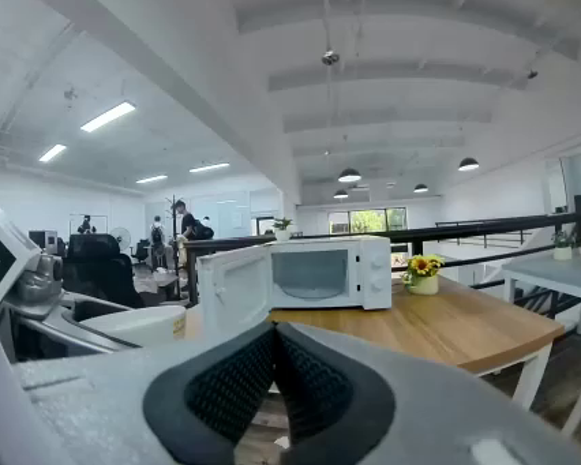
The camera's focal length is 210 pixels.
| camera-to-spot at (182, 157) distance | 4.75 metres |
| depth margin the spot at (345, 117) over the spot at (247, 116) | 1.66 metres |
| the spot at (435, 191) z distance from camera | 5.72 metres |
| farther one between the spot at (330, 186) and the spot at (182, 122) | the spot at (330, 186) |
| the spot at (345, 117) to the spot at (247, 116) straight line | 2.64 metres |
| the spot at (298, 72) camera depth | 2.89 metres |
